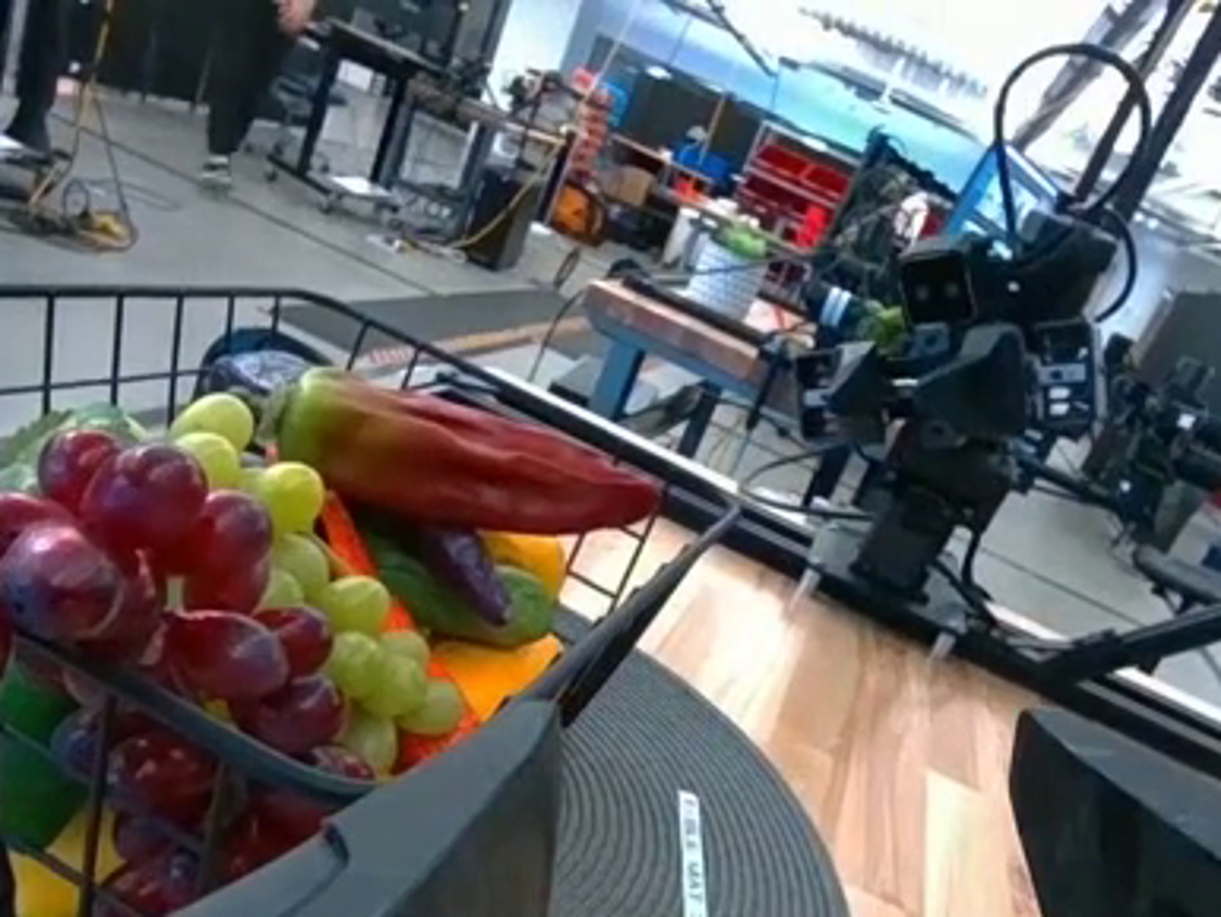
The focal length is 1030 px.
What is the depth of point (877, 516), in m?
0.764
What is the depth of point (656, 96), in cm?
445.8
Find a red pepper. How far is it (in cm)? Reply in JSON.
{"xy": [457, 460], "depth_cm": 33.7}
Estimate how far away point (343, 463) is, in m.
0.324
